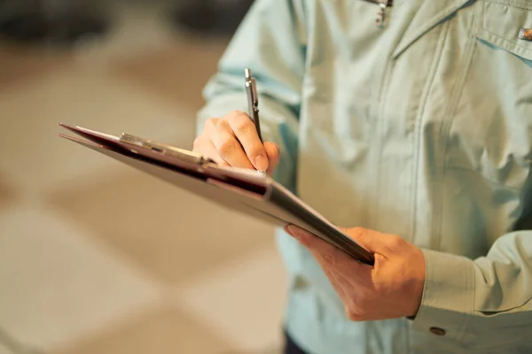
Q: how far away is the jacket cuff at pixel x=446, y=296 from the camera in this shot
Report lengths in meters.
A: 0.918 meters
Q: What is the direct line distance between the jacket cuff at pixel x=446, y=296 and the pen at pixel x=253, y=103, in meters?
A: 0.259 meters
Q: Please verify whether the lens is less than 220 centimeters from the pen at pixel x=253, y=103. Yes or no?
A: yes
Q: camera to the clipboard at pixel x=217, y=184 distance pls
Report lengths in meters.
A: 0.768 meters
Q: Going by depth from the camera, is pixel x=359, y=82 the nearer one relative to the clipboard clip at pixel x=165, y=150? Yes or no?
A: no
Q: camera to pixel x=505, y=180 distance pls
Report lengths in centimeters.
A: 92.0 centimeters
